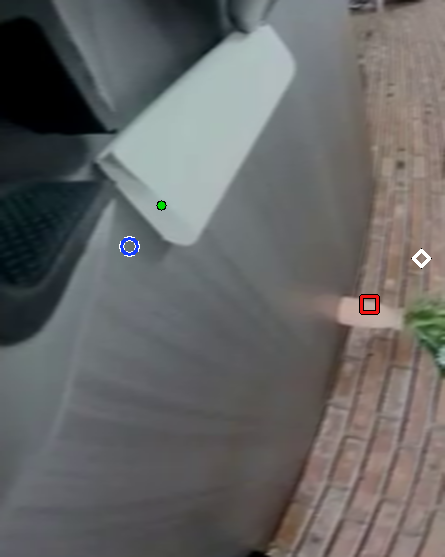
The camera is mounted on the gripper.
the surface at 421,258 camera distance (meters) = 0.70
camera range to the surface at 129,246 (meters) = 0.14
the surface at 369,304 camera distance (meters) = 0.57
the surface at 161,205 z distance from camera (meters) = 0.12
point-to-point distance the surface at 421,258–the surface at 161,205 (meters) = 0.81
